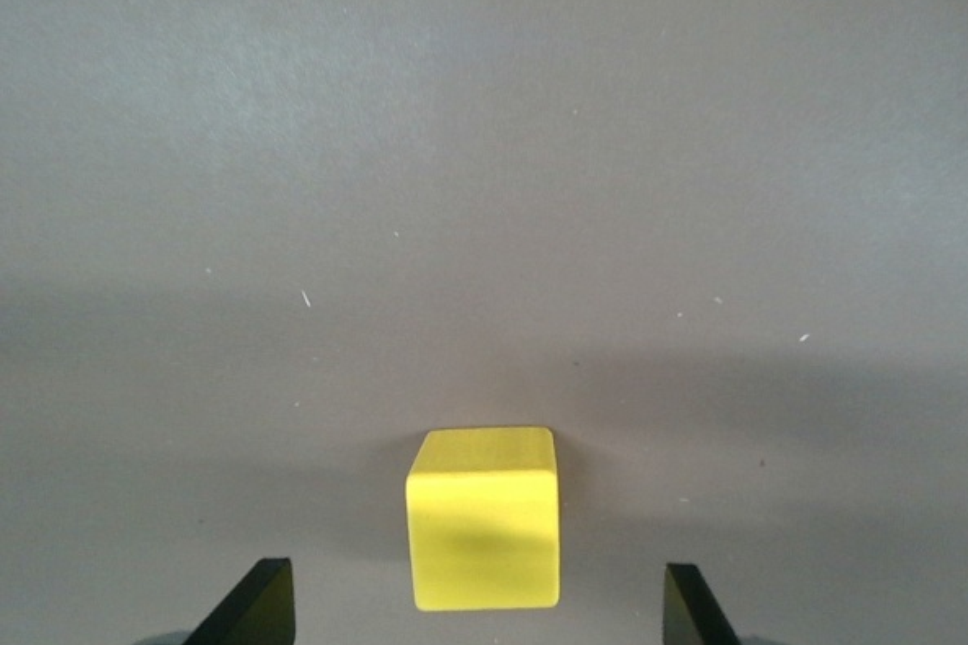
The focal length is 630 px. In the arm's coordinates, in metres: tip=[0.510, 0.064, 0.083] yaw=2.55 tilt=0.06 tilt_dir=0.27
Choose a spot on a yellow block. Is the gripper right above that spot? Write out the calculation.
Yellow block: pixel (480, 484)
Going straight down, the gripper lands at: (496, 513)
Offset right in the picture ~ -0.005 m
Offset up in the picture ~ 0.010 m
Picture right, in the arm's axes = (cos(yaw), sin(yaw)) = (cos(2.55), sin(2.55)) = (-0.830, 0.558)
Picture up, in the arm's axes = (-sin(yaw), cos(yaw)) = (-0.558, -0.830)
Move = offset right * picture right + offset up * picture up = -0.005 * (-0.830, 0.558) + 0.010 * (-0.558, -0.830) = (-0.001, -0.011) m
Target = tip + move = (0.510, 0.064) + (-0.001, -0.011) = (0.509, 0.053) m
Distance to move = sqrt((-0.001)**2 + (-0.011)**2) = 0.011 m
Lined up (within 0.02 m)? 0.011 < 0.02, so yes
